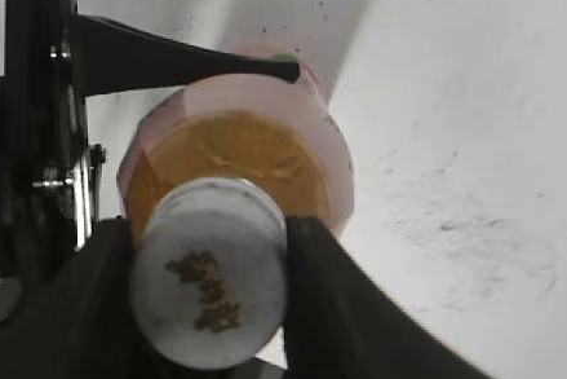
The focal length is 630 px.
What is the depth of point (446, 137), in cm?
31.8
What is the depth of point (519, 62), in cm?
30.6
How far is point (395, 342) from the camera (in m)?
0.078
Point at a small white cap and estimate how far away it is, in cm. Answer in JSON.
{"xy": [207, 272], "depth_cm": 11.2}
